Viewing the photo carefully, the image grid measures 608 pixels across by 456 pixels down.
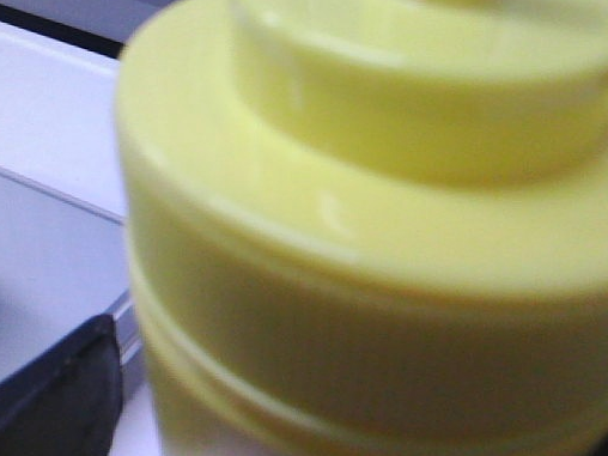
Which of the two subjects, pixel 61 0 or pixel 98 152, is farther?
pixel 61 0

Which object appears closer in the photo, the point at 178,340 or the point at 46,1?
the point at 178,340

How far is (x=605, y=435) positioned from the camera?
7.9cm

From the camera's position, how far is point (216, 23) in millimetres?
64

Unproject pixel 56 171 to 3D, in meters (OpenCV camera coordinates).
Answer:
(-0.128, -0.029, 0.307)

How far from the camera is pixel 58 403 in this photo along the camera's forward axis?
9.0cm

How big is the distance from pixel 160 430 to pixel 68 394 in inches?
1.24

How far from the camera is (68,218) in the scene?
22.8 centimetres

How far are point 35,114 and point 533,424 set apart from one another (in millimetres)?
357

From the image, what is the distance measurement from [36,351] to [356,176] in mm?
168

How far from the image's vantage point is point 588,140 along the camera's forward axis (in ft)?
0.16

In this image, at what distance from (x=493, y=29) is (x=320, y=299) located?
2.6cm

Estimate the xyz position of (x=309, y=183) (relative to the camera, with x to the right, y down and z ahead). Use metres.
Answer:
(0.000, -0.003, 0.044)

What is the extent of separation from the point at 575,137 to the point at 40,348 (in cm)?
17.6

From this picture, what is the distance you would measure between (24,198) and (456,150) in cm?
22.5

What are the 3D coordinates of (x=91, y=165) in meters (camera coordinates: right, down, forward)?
(-0.113, -0.033, 0.313)

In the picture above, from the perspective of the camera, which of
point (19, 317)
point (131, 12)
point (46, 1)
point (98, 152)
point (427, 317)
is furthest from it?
point (46, 1)

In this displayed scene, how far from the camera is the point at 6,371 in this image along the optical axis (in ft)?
0.58

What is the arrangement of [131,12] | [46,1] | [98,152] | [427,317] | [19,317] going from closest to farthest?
[427,317] → [19,317] → [98,152] → [131,12] → [46,1]

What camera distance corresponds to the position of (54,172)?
1.005ft

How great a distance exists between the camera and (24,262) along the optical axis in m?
0.21

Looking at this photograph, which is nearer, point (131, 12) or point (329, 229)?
point (329, 229)

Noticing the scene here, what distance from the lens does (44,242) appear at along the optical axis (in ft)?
0.71
